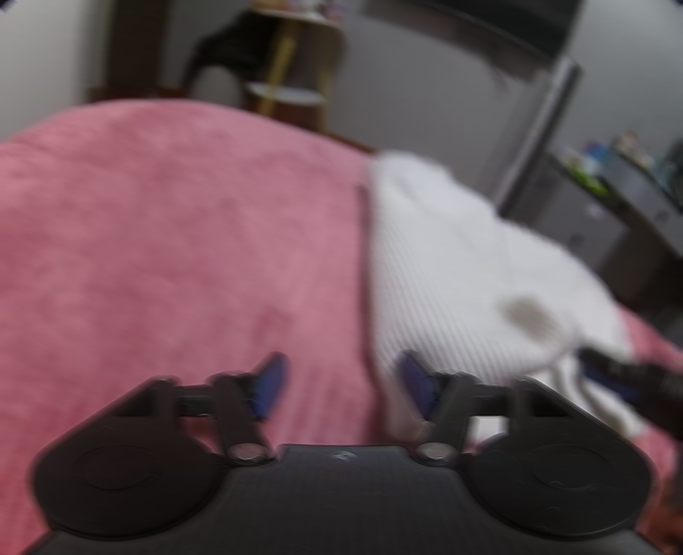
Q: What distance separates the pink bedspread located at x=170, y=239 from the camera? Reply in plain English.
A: The distance from the camera to the pink bedspread located at x=170, y=239 is 21.2 cm.
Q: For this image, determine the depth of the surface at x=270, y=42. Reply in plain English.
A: The estimated depth of the surface at x=270, y=42 from the camera is 123.8 cm.
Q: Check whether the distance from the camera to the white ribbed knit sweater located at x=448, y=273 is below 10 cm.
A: No
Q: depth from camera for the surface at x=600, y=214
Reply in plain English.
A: From where the picture was taken, the surface at x=600, y=214 is about 96.9 cm away.
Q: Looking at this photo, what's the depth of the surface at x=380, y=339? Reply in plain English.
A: The estimated depth of the surface at x=380, y=339 from the camera is 16.9 cm.
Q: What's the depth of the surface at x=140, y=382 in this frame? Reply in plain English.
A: From where the picture was taken, the surface at x=140, y=382 is about 13.9 cm away.
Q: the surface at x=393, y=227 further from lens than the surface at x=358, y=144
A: No
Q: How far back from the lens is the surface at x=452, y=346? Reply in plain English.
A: The scene depth at the surface at x=452, y=346 is 14.9 cm.
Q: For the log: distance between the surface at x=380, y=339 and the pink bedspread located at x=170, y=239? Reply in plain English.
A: Going straight from the surface at x=380, y=339 to the pink bedspread located at x=170, y=239 covers 16.6 cm.
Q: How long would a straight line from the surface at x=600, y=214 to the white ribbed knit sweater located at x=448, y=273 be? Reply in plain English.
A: The distance of the surface at x=600, y=214 from the white ribbed knit sweater located at x=448, y=273 is about 128.7 cm.
